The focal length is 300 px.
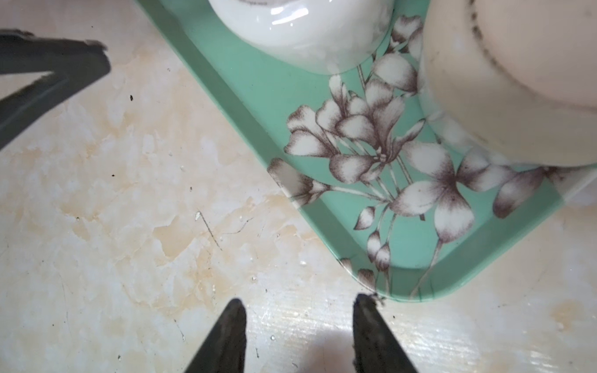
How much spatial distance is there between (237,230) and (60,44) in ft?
0.51

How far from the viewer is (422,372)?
0.19 metres

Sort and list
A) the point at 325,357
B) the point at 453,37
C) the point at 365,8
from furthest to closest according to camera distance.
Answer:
the point at 325,357
the point at 365,8
the point at 453,37

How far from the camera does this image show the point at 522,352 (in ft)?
0.56

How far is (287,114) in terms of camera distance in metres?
0.21

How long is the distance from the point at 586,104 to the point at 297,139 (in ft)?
0.50

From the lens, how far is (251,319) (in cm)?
23.2

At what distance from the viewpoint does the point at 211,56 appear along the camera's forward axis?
22.7 centimetres

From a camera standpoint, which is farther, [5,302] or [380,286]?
[5,302]

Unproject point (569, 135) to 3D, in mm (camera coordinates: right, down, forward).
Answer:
(78, -14, 84)

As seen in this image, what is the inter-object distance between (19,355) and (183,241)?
0.803 feet

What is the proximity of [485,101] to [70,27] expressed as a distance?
38.1 centimetres

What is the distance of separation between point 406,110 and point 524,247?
9.4 cm

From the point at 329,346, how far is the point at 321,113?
0.476 feet

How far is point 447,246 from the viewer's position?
0.18m

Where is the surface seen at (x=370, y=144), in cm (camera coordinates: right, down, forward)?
(4.6, -2.6, 18.8)

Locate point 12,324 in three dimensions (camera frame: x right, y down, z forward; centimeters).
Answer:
(-30.4, 13.5, 33.6)

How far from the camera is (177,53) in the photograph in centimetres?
21.9

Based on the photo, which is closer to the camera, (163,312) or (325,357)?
(325,357)

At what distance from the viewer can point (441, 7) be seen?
95 millimetres

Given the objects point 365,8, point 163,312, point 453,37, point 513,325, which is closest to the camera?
point 453,37

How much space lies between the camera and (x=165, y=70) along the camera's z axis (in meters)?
0.25

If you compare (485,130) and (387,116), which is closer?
(485,130)
